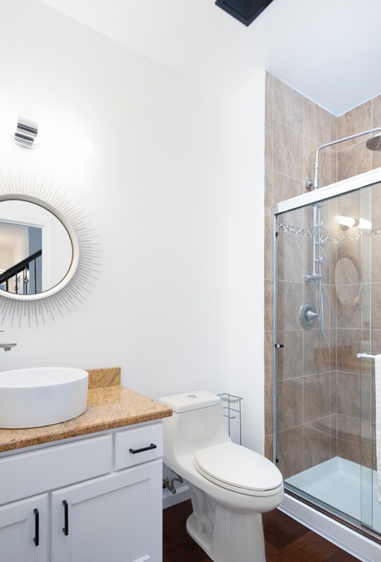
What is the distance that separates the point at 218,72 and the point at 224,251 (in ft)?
3.82

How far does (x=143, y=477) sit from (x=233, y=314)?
124 cm

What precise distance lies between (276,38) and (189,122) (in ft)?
2.19

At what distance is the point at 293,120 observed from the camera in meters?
2.38

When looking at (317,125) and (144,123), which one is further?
(317,125)

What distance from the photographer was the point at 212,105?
2372 millimetres

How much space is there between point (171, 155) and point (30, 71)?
85cm

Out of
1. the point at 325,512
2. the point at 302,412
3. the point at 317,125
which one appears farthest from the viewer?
the point at 317,125

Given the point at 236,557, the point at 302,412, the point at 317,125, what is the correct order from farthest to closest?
the point at 317,125 > the point at 302,412 > the point at 236,557

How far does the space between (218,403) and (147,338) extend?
557 millimetres

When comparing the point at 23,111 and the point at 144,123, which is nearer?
the point at 23,111

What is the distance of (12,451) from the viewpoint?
1.07 meters

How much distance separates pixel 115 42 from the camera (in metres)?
1.95

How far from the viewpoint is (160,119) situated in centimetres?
210

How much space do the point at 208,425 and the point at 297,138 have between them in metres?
1.98

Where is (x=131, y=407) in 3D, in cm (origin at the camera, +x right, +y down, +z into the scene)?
(-25, 53, 142)

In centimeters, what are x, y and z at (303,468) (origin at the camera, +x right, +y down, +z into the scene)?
(70, 115, 210)

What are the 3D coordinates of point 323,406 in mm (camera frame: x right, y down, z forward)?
(816, 768, 2090)

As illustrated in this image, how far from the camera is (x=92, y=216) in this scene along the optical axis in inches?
71.4

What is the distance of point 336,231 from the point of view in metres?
1.99

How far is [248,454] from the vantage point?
1727 millimetres

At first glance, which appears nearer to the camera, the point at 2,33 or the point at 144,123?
the point at 2,33

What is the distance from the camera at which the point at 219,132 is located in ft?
7.90
